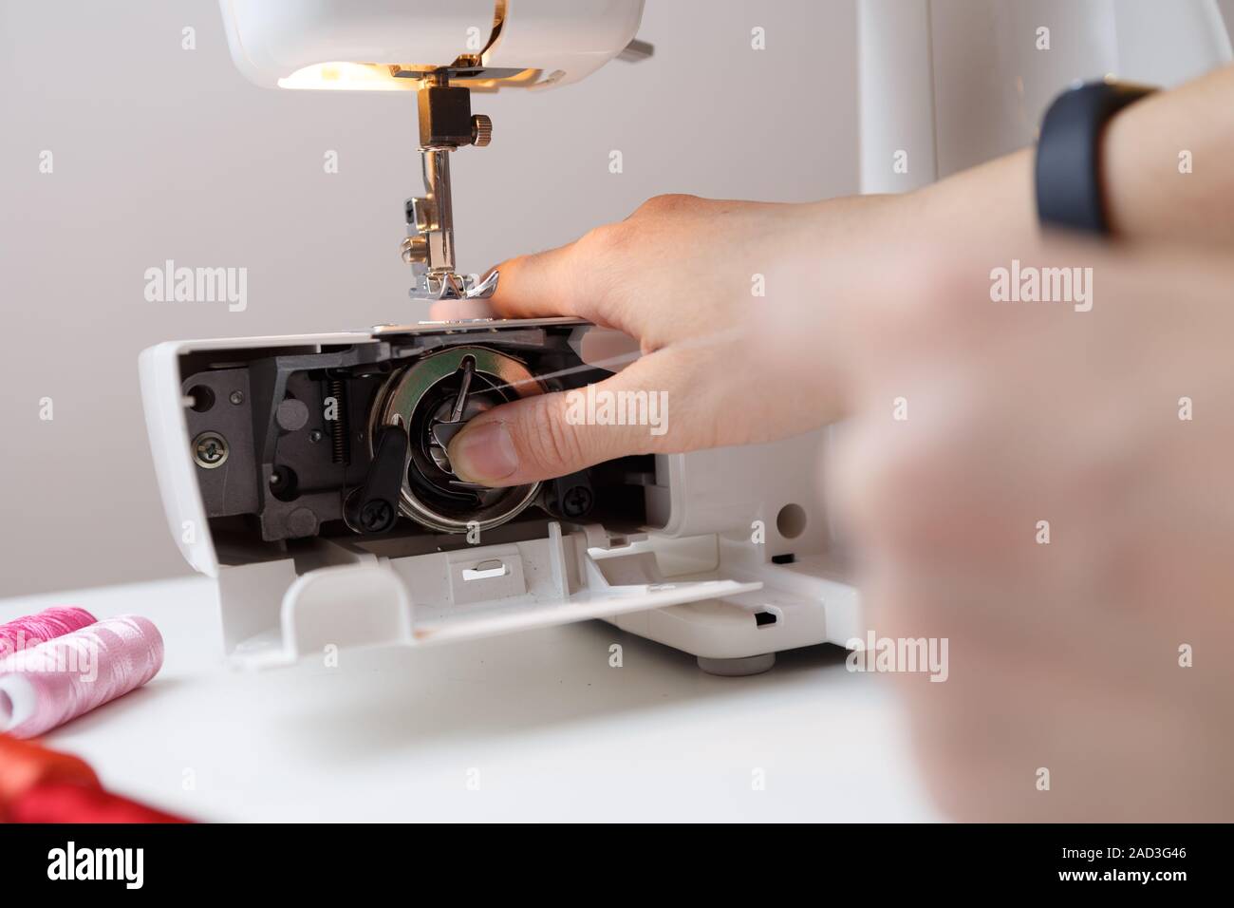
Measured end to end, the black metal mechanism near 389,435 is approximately 13 cm.
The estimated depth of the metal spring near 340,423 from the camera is 51 cm.
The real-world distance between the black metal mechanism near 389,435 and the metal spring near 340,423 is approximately 2 cm.
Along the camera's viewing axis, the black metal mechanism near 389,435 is 50 cm out.
